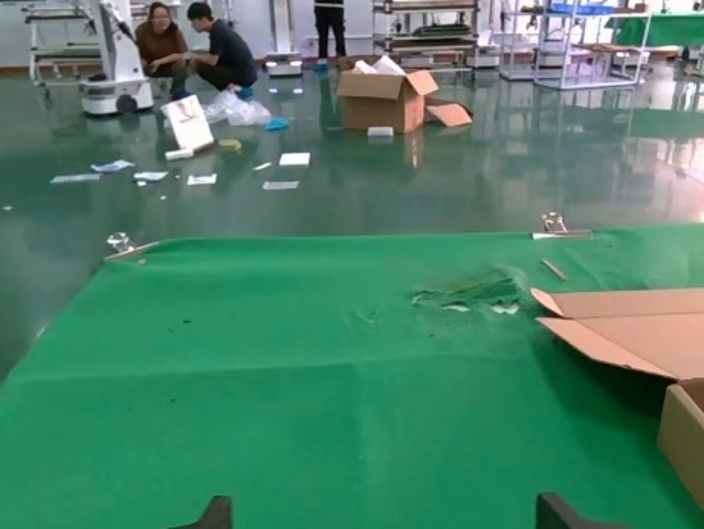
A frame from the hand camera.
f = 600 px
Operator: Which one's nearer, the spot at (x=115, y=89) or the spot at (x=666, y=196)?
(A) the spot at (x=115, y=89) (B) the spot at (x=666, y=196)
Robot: B
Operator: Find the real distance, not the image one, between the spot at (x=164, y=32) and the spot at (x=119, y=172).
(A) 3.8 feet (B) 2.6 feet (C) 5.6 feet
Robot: C
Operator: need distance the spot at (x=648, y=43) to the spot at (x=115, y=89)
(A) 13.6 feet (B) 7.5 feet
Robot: A
